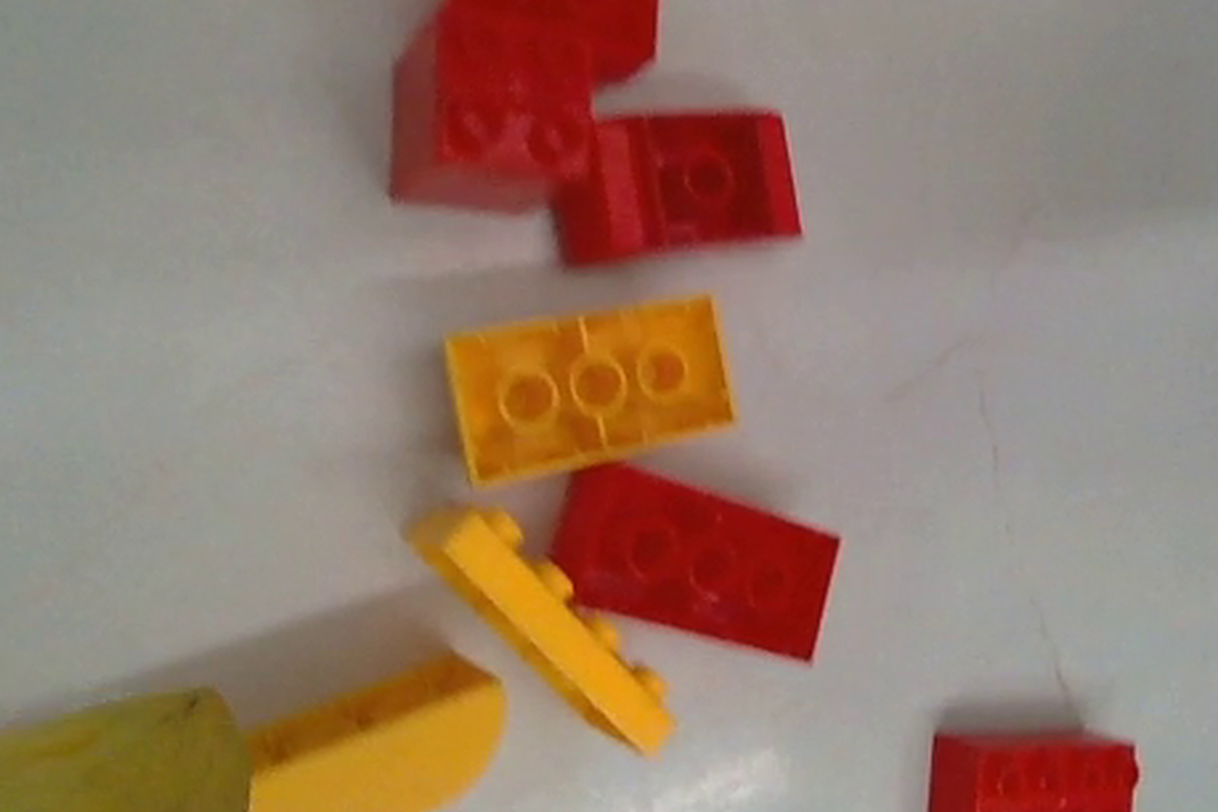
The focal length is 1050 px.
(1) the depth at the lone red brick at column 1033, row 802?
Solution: 28.6 cm.
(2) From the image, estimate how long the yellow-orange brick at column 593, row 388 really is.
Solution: 6.3 cm.
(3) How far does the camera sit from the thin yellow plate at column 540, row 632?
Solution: 20.5 cm.
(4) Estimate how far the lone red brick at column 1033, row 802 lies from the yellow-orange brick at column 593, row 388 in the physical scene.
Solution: 17.2 cm.
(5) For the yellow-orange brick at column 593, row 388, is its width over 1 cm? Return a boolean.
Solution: True
